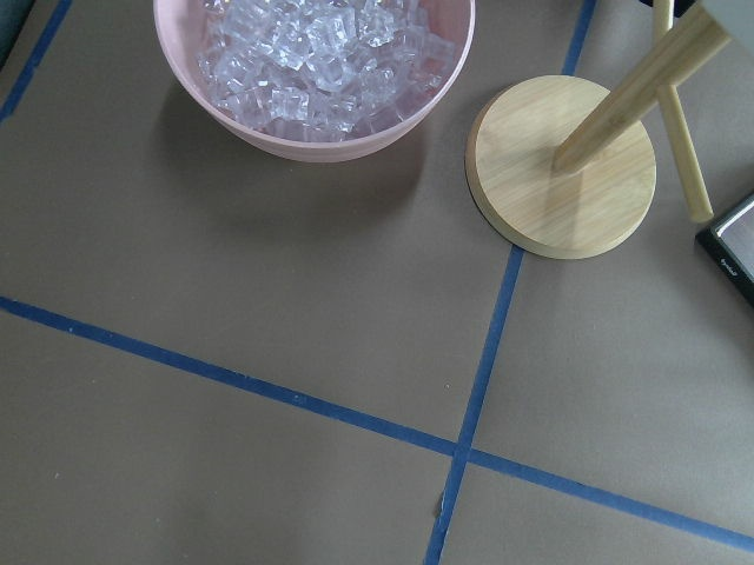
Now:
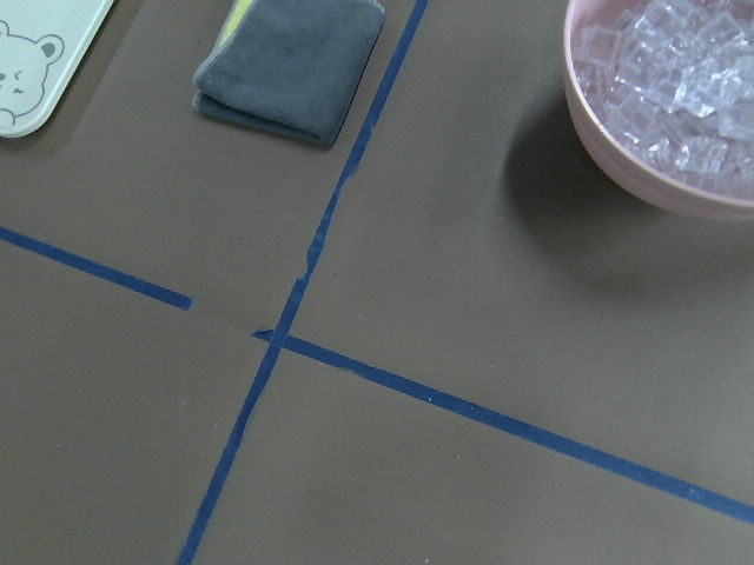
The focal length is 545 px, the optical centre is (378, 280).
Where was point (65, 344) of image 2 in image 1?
out of view
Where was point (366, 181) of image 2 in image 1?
[24, 123]
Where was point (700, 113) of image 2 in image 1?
[297, 68]
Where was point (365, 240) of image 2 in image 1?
[18, 180]
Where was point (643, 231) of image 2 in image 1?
[279, 175]
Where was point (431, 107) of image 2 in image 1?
[95, 53]
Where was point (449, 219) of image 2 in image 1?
[103, 161]
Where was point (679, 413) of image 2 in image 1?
[293, 333]
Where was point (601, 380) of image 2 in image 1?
[229, 307]
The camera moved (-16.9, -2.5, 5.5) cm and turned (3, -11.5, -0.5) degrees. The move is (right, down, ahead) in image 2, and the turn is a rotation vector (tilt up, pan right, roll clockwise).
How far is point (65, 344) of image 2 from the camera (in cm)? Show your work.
Same point in image 1: out of view, so can't triangulate
Depth ≈ 40.1 cm
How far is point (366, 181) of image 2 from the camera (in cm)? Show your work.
Same point in image 1: (24, 123)
Lens distortion: small
Corrected for the turn = (24, 123) rotated by (-3, 11.5, 0.5) degrees = (168, 165)
Parallax in x = 168 - 366 = -198 px
Pixels from centre = 168 - 378 = -210 px
Depth = (focal length × move right - pixels from centre × move ahead) / parallax = (545 × (-16.9) - (-210) × 5.5) / (-198) = (-9210.5 - (-1155)) / (-198) = -8055.5 / (-198) = 40.7 cm
